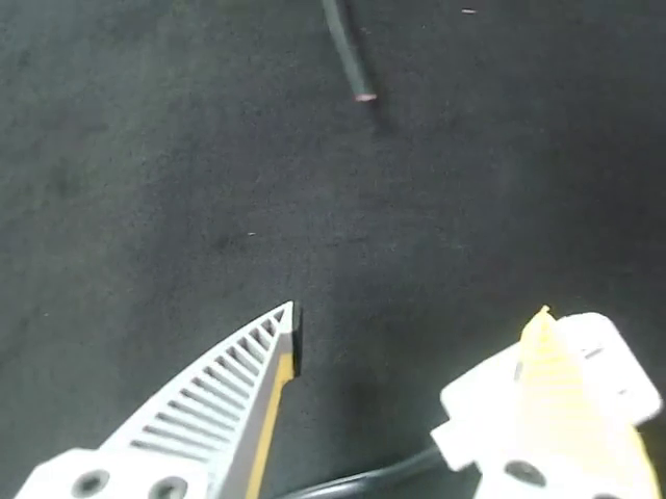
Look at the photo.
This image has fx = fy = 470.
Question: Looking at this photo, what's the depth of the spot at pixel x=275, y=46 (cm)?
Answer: 16.9cm

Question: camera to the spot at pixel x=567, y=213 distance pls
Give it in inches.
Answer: 5.8in

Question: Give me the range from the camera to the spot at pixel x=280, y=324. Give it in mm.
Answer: 115mm

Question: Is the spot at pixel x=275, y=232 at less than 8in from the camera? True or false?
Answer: true

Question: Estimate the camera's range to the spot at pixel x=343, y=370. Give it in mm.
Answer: 142mm

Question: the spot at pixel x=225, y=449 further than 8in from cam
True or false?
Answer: false

